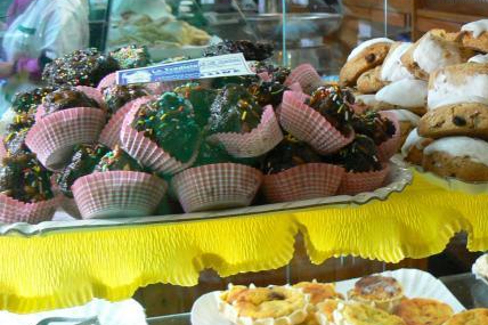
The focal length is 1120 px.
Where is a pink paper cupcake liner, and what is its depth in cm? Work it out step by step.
Location: (118, 194)
Endpoints: (74, 196), (165, 192)
Apparent size = sqrt((165 - 74)^2 + (196 - 192)^2) = 91 px
Real size ≈ 6.4 cm
Depth = focal length * real size / apparent size = 1120 * 6.4 / 91 = 78.8 cm
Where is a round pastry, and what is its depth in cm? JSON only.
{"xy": [470, 161], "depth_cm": 88.6}
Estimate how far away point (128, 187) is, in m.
0.779
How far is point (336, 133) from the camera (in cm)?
83.6
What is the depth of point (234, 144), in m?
0.808
